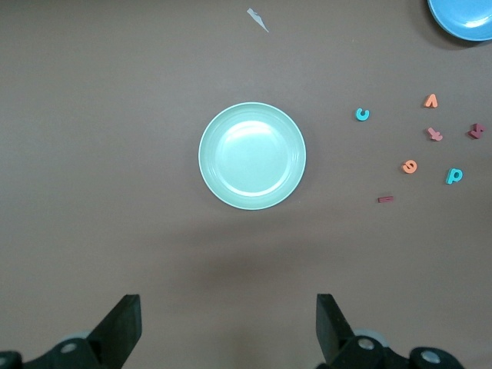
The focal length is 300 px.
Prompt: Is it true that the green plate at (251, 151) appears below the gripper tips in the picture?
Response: No

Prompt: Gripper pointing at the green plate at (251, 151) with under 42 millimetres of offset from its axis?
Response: No

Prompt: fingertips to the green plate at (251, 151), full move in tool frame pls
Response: Right 16 millimetres / up 95 millimetres / forward 410 millimetres

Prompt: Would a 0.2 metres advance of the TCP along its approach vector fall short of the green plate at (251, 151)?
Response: Yes

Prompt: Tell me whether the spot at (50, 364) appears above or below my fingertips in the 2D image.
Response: Below

